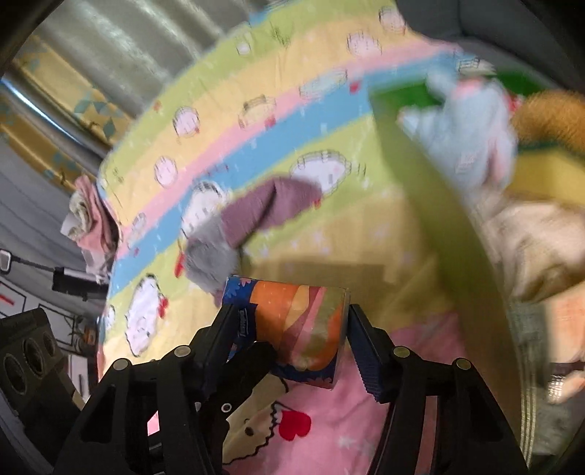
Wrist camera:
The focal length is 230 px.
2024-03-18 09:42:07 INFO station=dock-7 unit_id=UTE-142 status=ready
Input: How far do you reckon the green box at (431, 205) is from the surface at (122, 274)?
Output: 61.3 cm.
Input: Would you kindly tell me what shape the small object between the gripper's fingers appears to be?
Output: Roughly cylindrical, like a roll
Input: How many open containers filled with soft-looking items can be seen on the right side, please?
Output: One
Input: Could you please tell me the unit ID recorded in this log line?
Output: UTE-142
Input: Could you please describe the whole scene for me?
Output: A black gripper is reaching over a bed or table covered with a colourful striped cloth printed with white cartoon characters. Between its fingers is a small object with orange and blue colouring, and a grey and mauve piece of fabric lies just beyond it. On the right is a green-sided open container filled with soft-looking items, and the left background is blurry and cluttered.
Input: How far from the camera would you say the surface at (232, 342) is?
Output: 9.9 cm.
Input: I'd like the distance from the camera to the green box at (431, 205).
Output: 10.9 cm.
